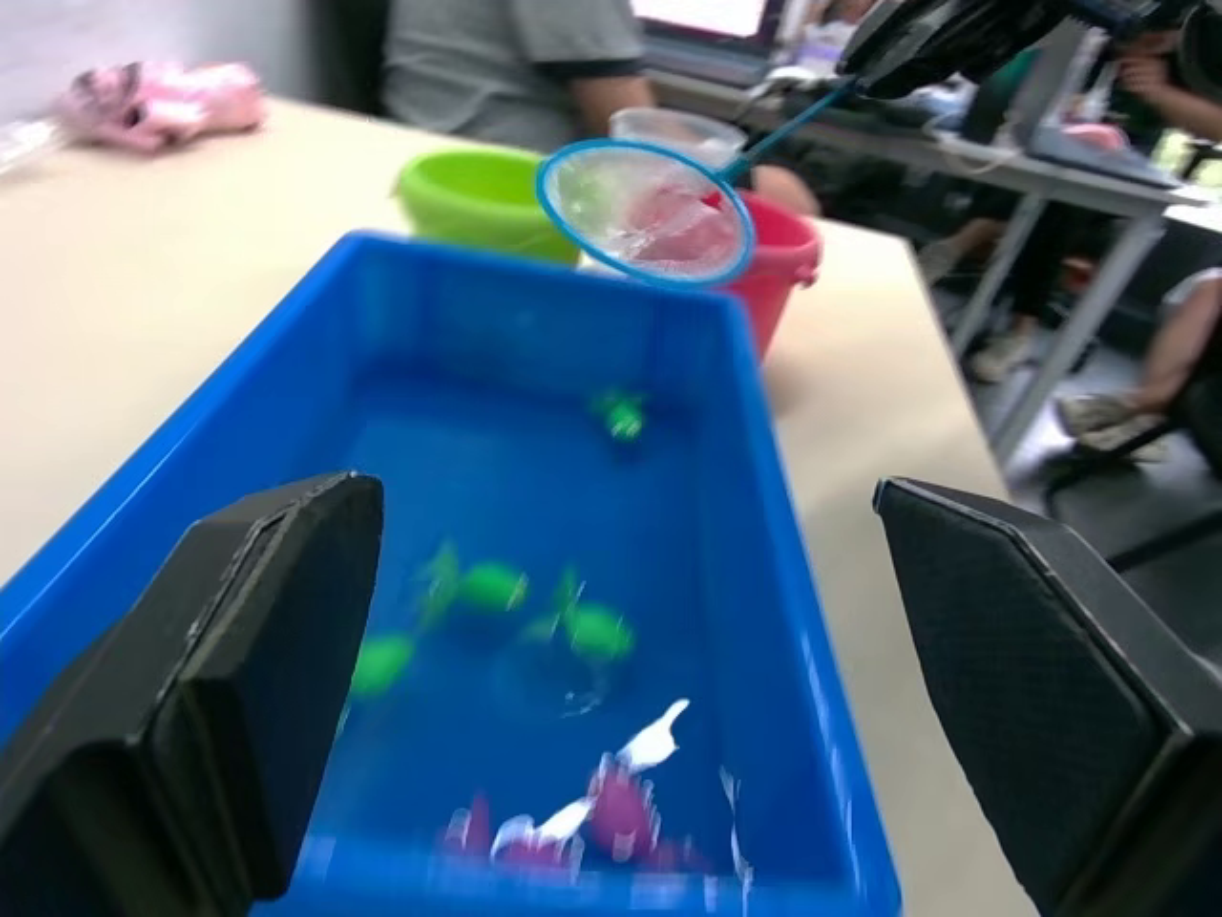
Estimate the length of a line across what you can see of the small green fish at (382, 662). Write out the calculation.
Physical size ≈ 1.9 cm
Edges: (374, 694), (390, 637)
Size in pixels = √((390 − 374)² + (694 − 637)²) = 59 px
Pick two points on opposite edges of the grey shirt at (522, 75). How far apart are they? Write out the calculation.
Physical size ≈ 30.2 cm
Edges: (386, 75), (615, 75)
Size in pixels = 615 − 386 = 229 px
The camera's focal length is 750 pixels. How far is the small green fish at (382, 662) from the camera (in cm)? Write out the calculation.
Depth = focal length × physical size ÷ size in pixels = 750 × 1.9 ÷ 59 = 24.2 cm
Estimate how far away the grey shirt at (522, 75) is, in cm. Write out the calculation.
Depth = focal length × physical size ÷ size in pixels = 750 × 30.2 ÷ 229 = 98.9 cm
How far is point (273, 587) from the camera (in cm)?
6.5
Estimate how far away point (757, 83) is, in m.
1.237
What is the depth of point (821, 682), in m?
0.179
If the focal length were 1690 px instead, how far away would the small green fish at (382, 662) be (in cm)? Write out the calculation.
Depth = focal length × physical size ÷ size in pixels = 1690 × 1.9 ÷ 59 = 54.4 cm
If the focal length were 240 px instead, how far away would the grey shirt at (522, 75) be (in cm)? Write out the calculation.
Depth = focal length × physical size ÷ size in pixels = 240 × 30.2 ÷ 229 = 31.7 cm
